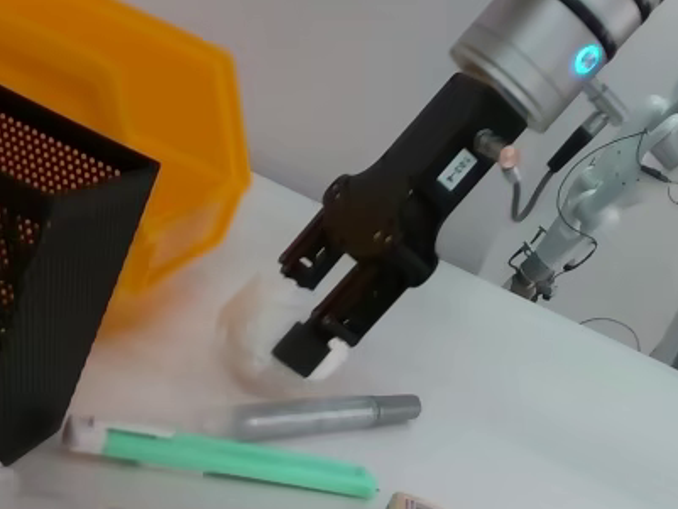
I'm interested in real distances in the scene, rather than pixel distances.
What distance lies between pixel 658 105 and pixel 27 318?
181.8 cm

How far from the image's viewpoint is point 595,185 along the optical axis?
1.880m

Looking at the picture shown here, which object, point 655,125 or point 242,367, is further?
point 655,125

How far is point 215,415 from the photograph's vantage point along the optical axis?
441mm

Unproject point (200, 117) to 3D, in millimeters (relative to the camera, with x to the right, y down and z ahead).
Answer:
(-72, -72, 542)

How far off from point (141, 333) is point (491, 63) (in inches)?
7.92

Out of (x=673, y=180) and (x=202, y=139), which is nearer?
(x=202, y=139)

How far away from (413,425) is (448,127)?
0.489 feet

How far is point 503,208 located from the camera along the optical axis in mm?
806

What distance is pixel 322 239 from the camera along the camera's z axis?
0.465 meters

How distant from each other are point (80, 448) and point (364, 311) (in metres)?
0.137

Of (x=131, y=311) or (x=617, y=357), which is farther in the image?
(x=617, y=357)

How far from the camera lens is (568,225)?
189.1 cm

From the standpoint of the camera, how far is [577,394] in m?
0.627

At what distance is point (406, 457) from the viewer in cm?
47.0

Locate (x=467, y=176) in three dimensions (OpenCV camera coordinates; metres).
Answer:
(0.057, -0.035, 0.453)

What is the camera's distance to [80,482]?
0.365 meters

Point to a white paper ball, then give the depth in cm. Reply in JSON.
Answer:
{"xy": [254, 333], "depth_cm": 47.5}
